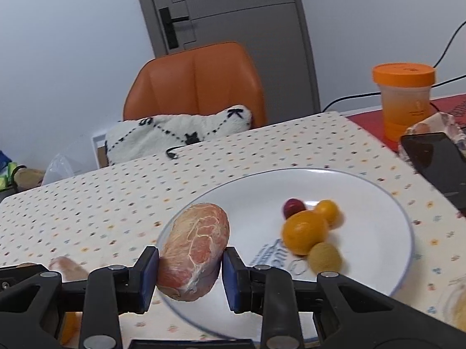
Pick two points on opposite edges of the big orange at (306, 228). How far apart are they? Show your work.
True span ≈ 3.8 cm
Opposite edges: (285, 246), (322, 216)
Span in the image = √((322 - 285)² + (246 - 216)²) = 48 px
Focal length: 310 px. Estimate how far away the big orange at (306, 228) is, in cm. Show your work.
Depth = focal length · true span / span in the image = 310 · 3.8 / 48 = 24.5 cm
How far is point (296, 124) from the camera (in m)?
0.529
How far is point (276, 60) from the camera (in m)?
1.648
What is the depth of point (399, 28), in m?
0.798
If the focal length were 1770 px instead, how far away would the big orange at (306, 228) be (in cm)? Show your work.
Depth = focal length · true span / span in the image = 1770 · 3.8 / 48 = 140.1 cm
